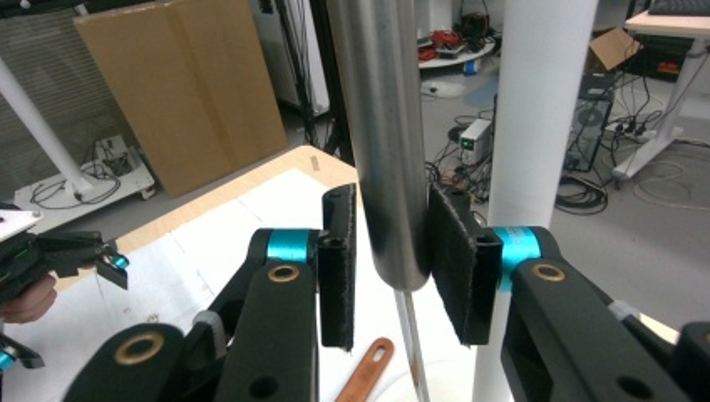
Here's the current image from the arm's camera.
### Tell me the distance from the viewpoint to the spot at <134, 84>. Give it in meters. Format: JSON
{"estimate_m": 1.66}

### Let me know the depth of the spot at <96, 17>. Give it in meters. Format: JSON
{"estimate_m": 1.48}

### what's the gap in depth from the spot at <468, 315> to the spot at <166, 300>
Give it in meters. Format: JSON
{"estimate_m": 0.43}

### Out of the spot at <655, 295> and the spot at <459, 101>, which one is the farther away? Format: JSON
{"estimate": "spot at <459, 101>"}

